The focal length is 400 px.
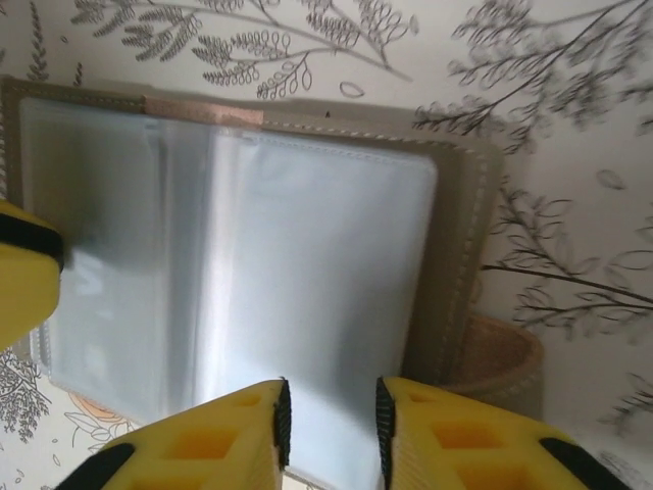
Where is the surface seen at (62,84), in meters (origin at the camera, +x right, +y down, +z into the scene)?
(-0.090, -0.054, 0.133)

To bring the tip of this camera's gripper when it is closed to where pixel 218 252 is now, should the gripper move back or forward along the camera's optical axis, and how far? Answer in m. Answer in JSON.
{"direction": "forward", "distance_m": 0.018}

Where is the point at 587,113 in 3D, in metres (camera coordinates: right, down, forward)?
(0.054, -0.027, 0.082)

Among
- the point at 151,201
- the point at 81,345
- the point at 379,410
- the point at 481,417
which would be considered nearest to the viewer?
the point at 481,417

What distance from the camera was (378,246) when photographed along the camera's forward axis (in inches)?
3.71

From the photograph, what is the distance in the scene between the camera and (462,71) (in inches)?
3.51

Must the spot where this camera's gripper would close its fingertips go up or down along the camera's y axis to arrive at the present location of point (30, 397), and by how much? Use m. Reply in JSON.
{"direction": "down", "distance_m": 0.031}

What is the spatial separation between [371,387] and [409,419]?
0.108ft

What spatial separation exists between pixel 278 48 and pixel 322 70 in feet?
0.047

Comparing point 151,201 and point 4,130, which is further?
point 4,130

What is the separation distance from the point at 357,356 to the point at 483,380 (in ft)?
0.101

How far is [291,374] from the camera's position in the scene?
11.0 centimetres

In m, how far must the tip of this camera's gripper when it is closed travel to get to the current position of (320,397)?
0.016

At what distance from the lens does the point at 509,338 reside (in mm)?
94

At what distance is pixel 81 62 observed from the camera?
129mm

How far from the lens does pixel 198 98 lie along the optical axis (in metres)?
0.115

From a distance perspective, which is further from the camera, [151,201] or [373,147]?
[151,201]

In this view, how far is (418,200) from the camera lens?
0.090 metres

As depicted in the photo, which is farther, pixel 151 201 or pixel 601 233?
pixel 151 201

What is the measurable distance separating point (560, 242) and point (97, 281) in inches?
5.24

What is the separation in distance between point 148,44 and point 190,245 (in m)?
0.062

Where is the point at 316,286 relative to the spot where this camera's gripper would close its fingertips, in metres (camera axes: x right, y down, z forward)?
(-0.004, -0.025, 0.008)

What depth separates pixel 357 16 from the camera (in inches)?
3.76

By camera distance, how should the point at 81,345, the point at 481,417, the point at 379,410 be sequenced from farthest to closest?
1. the point at 81,345
2. the point at 379,410
3. the point at 481,417

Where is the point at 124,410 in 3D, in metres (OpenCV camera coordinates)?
(-0.071, 0.058, 0.138)

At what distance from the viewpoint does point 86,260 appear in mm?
128

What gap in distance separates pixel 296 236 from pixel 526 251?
0.180ft
